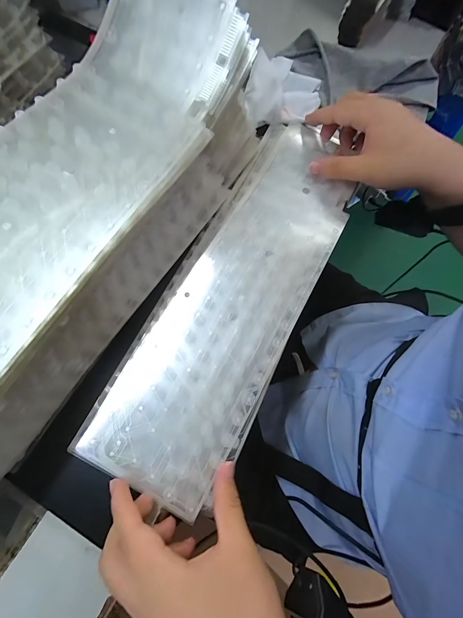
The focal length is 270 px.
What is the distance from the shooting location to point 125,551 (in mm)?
178

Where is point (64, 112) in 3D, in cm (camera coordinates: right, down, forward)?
(-12.4, -14.6, 20.3)

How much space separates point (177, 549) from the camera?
21.7 centimetres

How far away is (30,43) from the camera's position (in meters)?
0.306

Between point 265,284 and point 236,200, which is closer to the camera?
point 265,284

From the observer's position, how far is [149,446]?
0.229 meters

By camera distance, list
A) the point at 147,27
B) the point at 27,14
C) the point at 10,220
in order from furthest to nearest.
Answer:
the point at 27,14 > the point at 147,27 > the point at 10,220

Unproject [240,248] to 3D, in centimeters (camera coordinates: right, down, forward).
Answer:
(0.9, -6.2, 28.1)

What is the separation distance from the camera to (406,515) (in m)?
0.208

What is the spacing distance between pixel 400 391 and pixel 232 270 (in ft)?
0.665

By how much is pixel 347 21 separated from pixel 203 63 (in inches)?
12.45

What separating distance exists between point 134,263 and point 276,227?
0.151 metres

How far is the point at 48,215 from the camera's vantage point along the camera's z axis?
17.6cm

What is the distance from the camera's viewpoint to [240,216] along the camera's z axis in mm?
296

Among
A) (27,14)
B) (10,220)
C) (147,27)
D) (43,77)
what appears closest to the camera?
(10,220)

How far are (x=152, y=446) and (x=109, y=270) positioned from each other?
0.151m

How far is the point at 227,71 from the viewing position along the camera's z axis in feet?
0.696

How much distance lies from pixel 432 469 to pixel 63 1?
2.311 feet

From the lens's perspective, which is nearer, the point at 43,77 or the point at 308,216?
the point at 308,216

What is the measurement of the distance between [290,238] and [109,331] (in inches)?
7.92

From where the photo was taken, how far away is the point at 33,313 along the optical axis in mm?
161

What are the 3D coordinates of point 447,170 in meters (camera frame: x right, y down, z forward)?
(0.214, -0.137, 0.270)

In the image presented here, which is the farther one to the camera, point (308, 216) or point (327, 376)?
point (327, 376)
